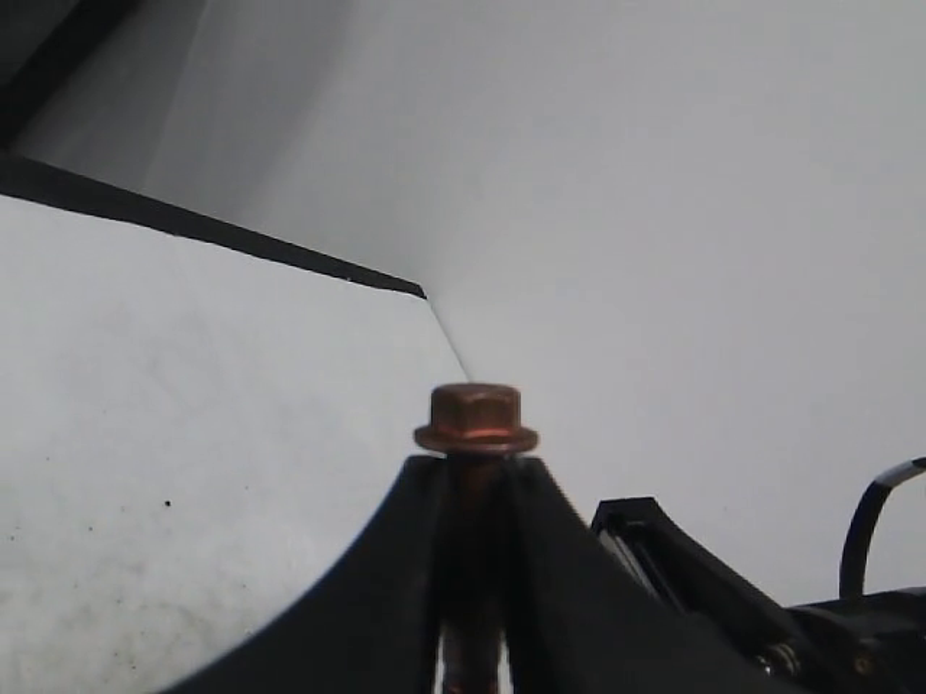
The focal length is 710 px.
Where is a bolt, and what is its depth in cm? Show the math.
Pixel: (476, 420)
Edge pixels: (476, 383), (476, 453)
Apparent span = 453 - 383 = 70 px
Actual span ≈ 1.0 cm
Depth = focal length * actual span / apparent span = 710 * 1.0 / 70 = 10.1 cm
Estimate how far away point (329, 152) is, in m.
1.02
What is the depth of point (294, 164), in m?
1.05
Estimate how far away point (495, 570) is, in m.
0.11
